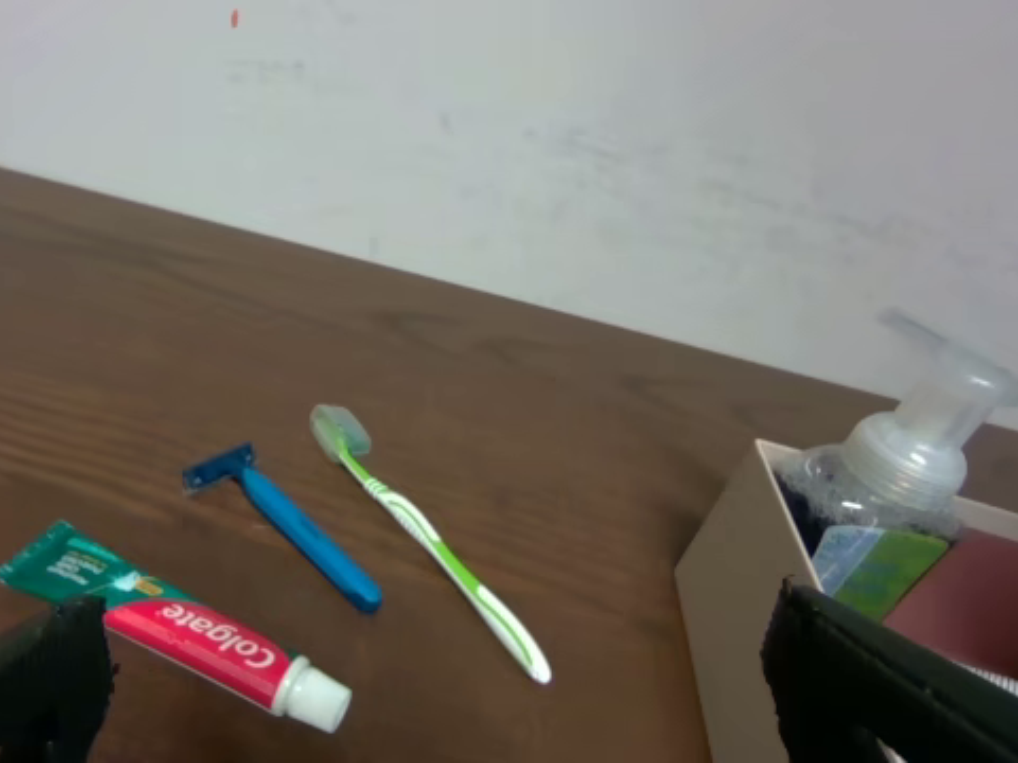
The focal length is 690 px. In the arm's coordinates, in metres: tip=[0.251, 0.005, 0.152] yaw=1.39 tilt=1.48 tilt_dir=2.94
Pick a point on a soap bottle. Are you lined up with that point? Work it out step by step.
Soap bottle: at (879, 480)
Spot straight below the gripper: below the picture
Offset right in the picture ≈ 0.204 m
Offset up in the picture ≈ 0.153 m
Picture right, in the arm's axes = (cos(yaw), sin(yaw)) = (cos(1.39), sin(1.39)) = (0.180, 0.984)
Picture up, in the arm's axes = (-sin(yaw), cos(yaw)) = (-0.984, 0.180)
Move = offset right × picture right + offset up × picture up = 0.204 × (0.180, 0.984) + 0.153 × (-0.984, 0.180) = (-0.114, 0.228) m
Goal = tip + move = (0.251, 0.005) + (-0.114, 0.228) = (0.137, 0.233) m
Length of the move = √((-0.114)² + 0.228²) = 0.255 m
Lined up (within 0.02 m)? 0.255 ≥ 0.02, so no
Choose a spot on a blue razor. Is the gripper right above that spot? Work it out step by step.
Blue razor: at (234, 465)
Spot straight below the gripper: below the picture
Offset right in the picture ≈ -0.057 m
Offset up in the picture ≈ 0.208 m
Picture right, in the arm's axes = (cos(yaw), sin(yaw)) = (cos(1.39), sin(1.39)) = (0.180, 0.984)
Picture up, in the arm's axes = (-sin(yaw), cos(yaw)) = (-0.984, 0.180)
Move = offset right × picture right + offset up × picture up = -0.057 × (0.180, 0.984) + 0.208 × (-0.984, 0.180) = (-0.215, -0.019) m
Goal = tip + move = (0.251, 0.005) + (-0.215, -0.019) = (0.036, -0.014) m
Length of the move = √((-0.215)² + (-0.019)²) = 0.216 m
Lined up (within 0.02 m)? 0.216 ≥ 0.02, so no
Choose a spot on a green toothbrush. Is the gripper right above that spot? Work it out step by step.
Green toothbrush: at (338, 431)
Spot straight below the gripper: below the picture
Offset right in the picture ≈ -0.010 m
Offset up in the picture ≈ 0.249 m
Picture right, in the arm's axes = (cos(yaw), sin(yaw)) = (cos(1.39), sin(1.39)) = (0.180, 0.984)
Picture up, in the arm's axes = (-sin(yaw), cos(yaw)) = (-0.984, 0.180)
Move = offset right × picture right + offset up × picture up = -0.010 × (0.180, 0.984) + 0.249 × (-0.984, 0.180) = (-0.247, 0.035) m
Goal = tip + move = (0.251, 0.005) + (-0.247, 0.035) = (0.004, 0.040) m
Length of the move = √((-0.247)² + 0.035²) = 0.249 m
Lined up (within 0.02 m)? 0.249 ≥ 0.02, so no
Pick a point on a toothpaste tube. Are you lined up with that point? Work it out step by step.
Toothpaste tube: at (64, 569)
Spot straight below the gripper: below the picture
Offset right in the picture ≈ -0.106 m
Offset up in the picture ≈ 0.129 m
Picture right, in the arm's axes = (cos(yaw), sin(yaw)) = (cos(1.39), sin(1.39)) = (0.180, 0.984)
Picture up, in the arm's axes = (-sin(yaw), cos(yaw)) = (-0.984, 0.180)
Move = offset right × picture right + offset up × picture up = -0.106 × (0.180, 0.984) + 0.129 × (-0.984, 0.180) = (-0.146, -0.081) m
Goal = tip + move = (0.251, 0.005) + (-0.146, -0.081) = (0.105, -0.076) m
Length of the move = √((-0.146)² + (-0.081)²) = 0.167 m
Lined up (within 0.02 m)? 0.167 ≥ 0.02, so no
